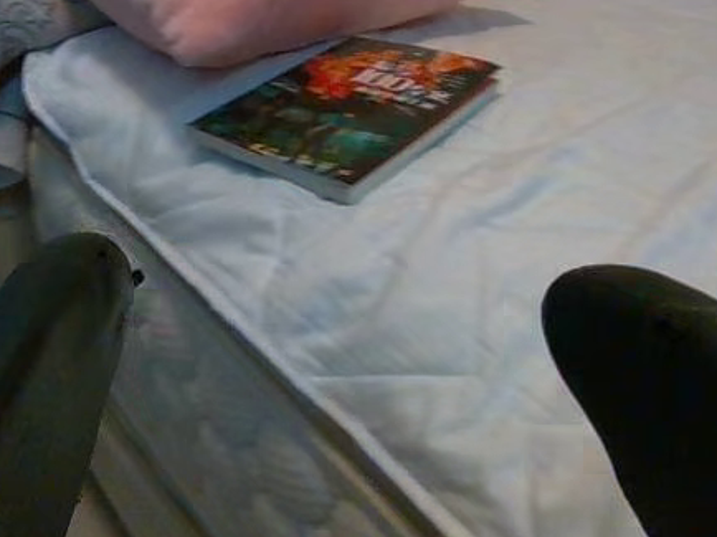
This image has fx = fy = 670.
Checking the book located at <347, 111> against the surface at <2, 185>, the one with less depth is the book located at <347, 111>.
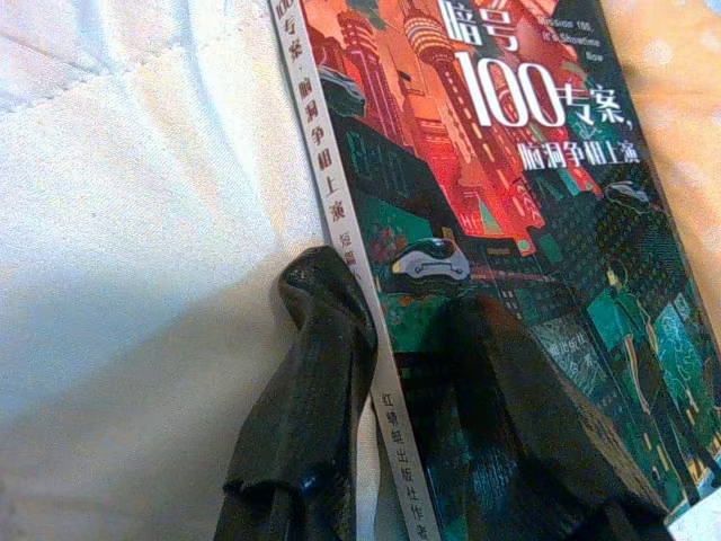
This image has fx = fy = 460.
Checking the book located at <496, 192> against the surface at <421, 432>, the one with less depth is the surface at <421, 432>.
